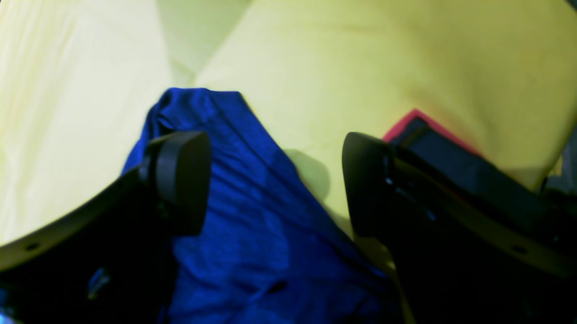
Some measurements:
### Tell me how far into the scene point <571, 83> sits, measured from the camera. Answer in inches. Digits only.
4.4

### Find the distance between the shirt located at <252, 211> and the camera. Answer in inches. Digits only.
6.5

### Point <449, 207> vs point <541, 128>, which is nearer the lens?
point <449, 207>

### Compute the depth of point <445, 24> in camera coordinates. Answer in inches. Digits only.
5.3

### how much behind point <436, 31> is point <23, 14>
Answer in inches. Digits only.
7.9

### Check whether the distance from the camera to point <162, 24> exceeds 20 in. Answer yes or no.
No.

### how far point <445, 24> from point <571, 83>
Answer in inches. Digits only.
2.5

